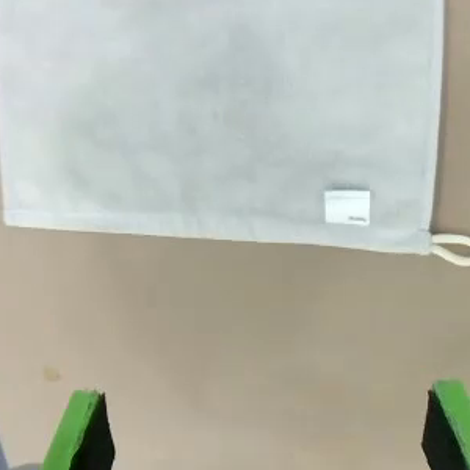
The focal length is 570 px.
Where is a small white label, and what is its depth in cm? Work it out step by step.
Location: (348, 206)
Edges: (325, 207), (368, 207)
Apparent span = 368 - 325 = 43 px
Real span ≈ 3.0 cm
Distance = focal length · real span / apparent span = 570 · 3.0 / 43 = 39.8 cm
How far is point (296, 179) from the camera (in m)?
0.39
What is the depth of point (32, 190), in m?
0.45
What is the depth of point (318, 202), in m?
0.39
